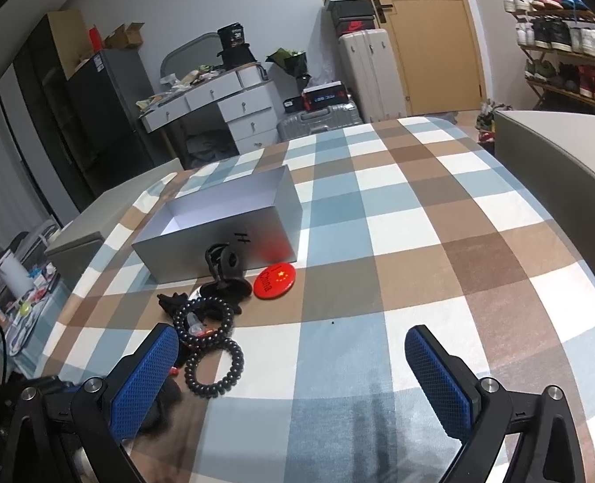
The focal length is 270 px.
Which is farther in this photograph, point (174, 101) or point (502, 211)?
point (174, 101)

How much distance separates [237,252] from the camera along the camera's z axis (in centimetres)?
25.9

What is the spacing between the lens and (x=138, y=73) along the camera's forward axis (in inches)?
65.81

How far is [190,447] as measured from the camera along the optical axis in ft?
0.444

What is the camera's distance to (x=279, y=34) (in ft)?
5.323

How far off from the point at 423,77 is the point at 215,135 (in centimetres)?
174.3

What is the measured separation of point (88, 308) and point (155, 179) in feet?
1.328

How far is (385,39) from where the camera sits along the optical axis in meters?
1.209

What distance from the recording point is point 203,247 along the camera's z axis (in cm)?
26.3

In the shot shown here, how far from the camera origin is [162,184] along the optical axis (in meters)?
0.620

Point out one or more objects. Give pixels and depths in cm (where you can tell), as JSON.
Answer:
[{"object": "grey padded ledge", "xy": [571, 153]}, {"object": "coil tie", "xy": [215, 369]}, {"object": "checked cloth", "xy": [418, 228], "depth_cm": 24.8}]

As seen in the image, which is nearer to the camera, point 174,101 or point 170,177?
point 170,177

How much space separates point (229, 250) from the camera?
9.34 inches

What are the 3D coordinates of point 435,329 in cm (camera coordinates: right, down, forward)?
(9.4, 5.9, 16.1)

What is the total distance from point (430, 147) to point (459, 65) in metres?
2.091

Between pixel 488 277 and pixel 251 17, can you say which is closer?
pixel 488 277

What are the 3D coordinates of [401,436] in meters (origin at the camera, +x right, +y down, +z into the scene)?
(0.058, 0.108, 0.114)

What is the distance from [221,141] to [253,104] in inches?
18.87
